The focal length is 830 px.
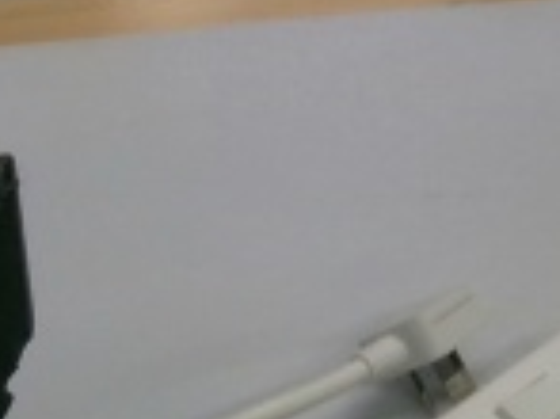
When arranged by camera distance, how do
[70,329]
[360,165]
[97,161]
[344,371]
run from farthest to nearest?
[360,165] → [97,161] → [70,329] → [344,371]

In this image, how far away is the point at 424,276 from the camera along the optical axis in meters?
0.347

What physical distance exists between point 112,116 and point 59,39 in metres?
0.075

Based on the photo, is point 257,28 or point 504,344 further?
point 257,28

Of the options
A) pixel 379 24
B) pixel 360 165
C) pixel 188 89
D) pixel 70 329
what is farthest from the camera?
pixel 379 24

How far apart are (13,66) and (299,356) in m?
0.224

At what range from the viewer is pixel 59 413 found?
0.272m

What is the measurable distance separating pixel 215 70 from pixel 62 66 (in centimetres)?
8.0

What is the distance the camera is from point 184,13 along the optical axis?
529 mm

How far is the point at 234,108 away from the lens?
0.425 metres

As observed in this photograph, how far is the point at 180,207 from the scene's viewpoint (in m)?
0.359

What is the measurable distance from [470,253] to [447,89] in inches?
5.56

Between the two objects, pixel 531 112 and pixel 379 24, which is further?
pixel 379 24

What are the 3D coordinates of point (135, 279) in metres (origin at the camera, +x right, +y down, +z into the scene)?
(-0.055, 0.026, 0.322)

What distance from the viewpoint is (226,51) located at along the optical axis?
46.8 centimetres

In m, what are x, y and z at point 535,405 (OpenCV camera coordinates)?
(0.082, 0.063, 0.269)

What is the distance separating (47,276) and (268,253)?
0.286 ft

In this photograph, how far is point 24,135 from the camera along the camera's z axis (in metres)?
0.380

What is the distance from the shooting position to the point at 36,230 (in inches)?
13.20

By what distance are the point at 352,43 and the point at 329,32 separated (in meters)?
0.018

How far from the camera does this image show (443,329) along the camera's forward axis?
0.910 ft

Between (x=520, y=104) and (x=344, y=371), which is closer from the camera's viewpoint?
(x=344, y=371)

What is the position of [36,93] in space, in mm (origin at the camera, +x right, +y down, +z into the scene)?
(-120, -58, 408)
